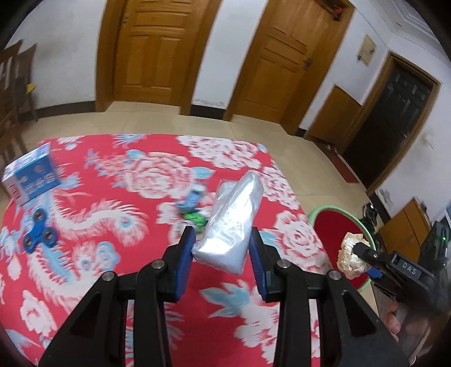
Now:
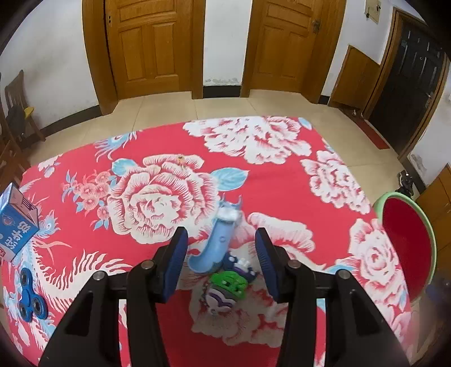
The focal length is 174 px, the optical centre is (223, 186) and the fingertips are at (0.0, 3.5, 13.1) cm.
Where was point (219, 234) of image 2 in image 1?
[191, 198]
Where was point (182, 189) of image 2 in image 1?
[173, 173]
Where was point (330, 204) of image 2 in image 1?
[264, 197]
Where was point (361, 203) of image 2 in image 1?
[291, 202]
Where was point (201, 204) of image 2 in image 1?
[183, 182]
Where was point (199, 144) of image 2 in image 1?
[185, 150]
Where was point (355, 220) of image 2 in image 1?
[282, 210]
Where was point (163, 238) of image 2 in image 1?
[159, 197]
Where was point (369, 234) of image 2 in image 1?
[294, 221]
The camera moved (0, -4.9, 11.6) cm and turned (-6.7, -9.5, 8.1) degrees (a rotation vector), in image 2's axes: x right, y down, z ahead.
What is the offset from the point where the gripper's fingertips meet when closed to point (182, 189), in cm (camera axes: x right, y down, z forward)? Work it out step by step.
Same point in image 1: (173, 173)
Lens distortion: small
Corrected for the turn = (173, 173) rotated by (6.7, 9.5, -8.1) degrees = (200, 158)
Shift in y = 158 - 189 = -31 px
Pixels from centre = 158 - 186 = -28 px
Depth = (focal length · move down - pixels from centre · move ahead) / shift = (174 · (-4.9) - (-28) · 11.6) / (-31) = (-852.6 - (-324.8)) / (-31) = -527.8 / (-31) = 17.0 cm
Right of the camera = (x - centre x) · depth / focal length = (182 - 223) · 17.0 / 174 = -4.0 cm
Down from the camera = (y - centre y) · depth / focal length = (189 - 186) · 17.0 / 174 = 0.3 cm
Offset = (right, down, depth) - fingertips = (-4.0, 0.3, 17.0) - (0.0, 3.5, 13.1) = (-4.0, -3.2, 3.9) cm
Between the fingers? no
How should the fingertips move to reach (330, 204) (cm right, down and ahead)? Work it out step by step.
Same point in image 1: (264, 197)
Lens distortion: noticeable, but triangulation still works here
Corrected for the turn = (264, 197) rotated by (6.7, 9.5, -8.1) degrees = (296, 168)
Shift in y = 168 - 204 = -36 px
Pixels from centre = 168 - 186 = -18 px
Depth = (focal length · move down - pixels from centre · move ahead) / shift = (174 · (-4.9) - (-18) · 11.6) / (-36) = (-852.6 - (-208.8)) / (-36) = -643.8 / (-36) = 17.9 cm
Right of the camera ≈ 12.8 cm
Down from the camera ≈ 2.1 cm
Offset = (right, down, depth) - fingertips = (12.8, 2.1, 17.9) - (0.0, 3.5, 13.1) = (12.8, -1.4, 4.8) cm
Between the fingers? no
